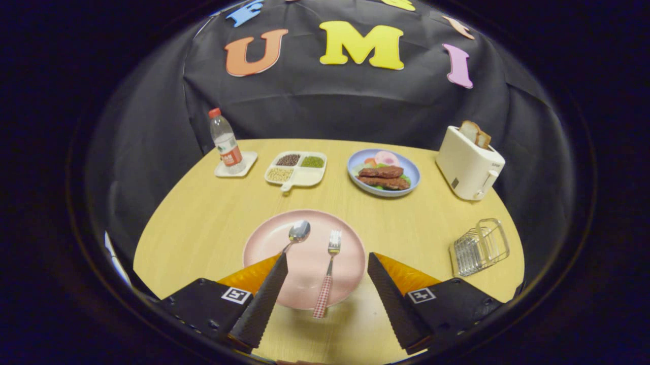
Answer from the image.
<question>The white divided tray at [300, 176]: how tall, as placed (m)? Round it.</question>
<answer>0.02</answer>
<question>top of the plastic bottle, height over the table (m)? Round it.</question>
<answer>0.22</answer>
